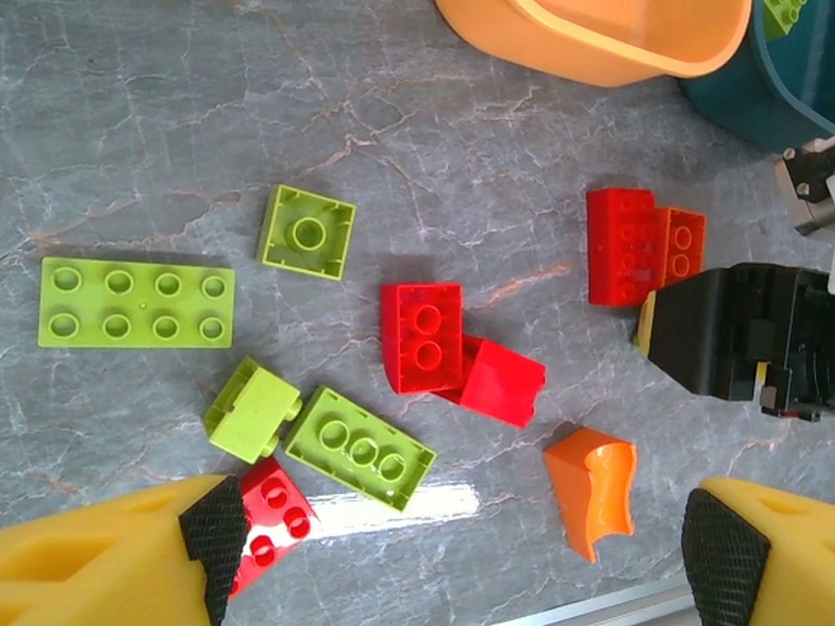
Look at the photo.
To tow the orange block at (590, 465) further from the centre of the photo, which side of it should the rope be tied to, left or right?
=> Right
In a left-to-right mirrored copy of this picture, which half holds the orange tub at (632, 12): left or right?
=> Left
